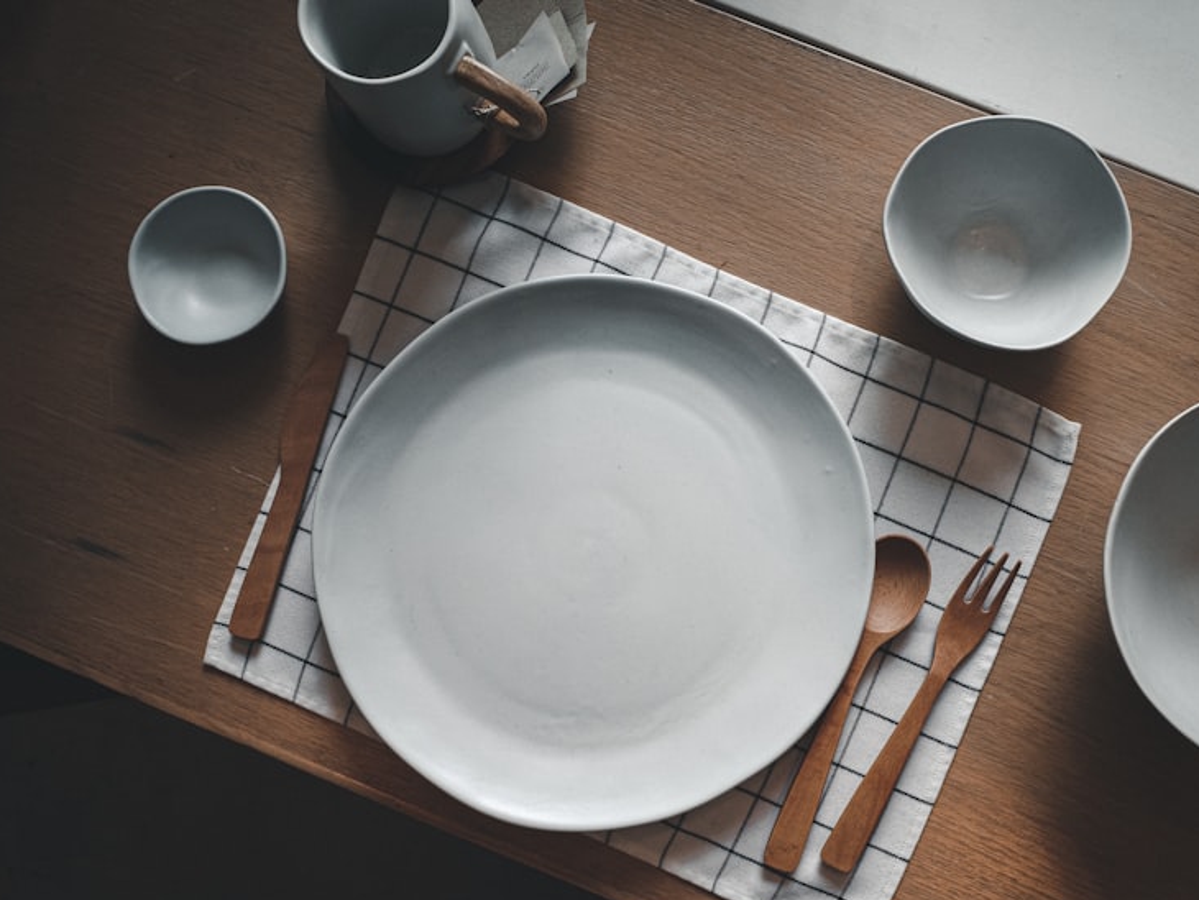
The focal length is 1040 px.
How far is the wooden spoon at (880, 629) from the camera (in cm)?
70.1
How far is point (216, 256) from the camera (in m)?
0.72
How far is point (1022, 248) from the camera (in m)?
0.72
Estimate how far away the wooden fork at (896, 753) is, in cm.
69.8
